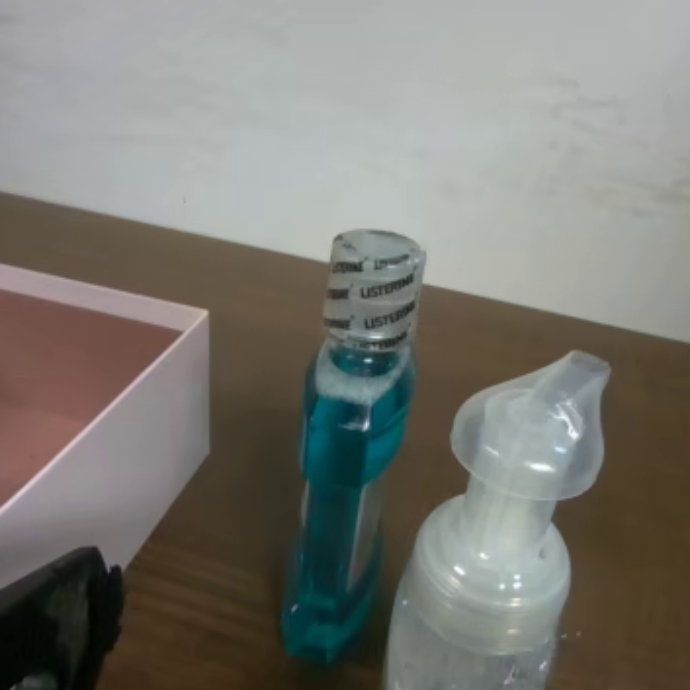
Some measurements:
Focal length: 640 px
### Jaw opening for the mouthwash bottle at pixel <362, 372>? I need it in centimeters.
It measures about 3.2 cm.

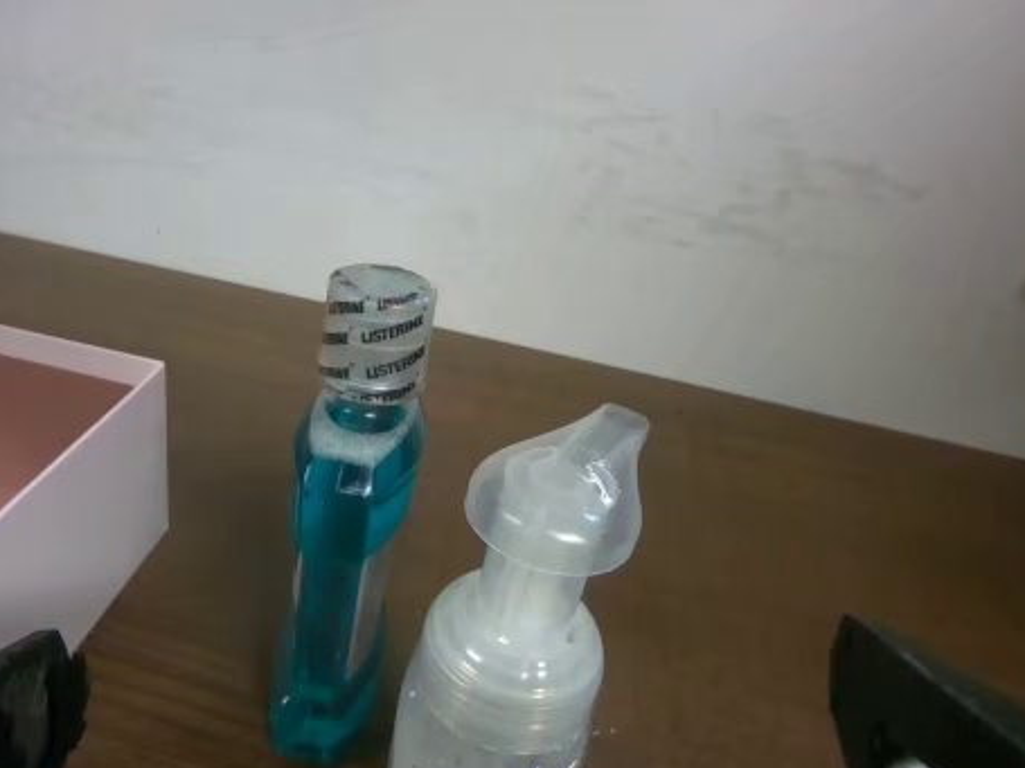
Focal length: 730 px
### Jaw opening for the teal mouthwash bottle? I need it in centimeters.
It measures about 3.2 cm.

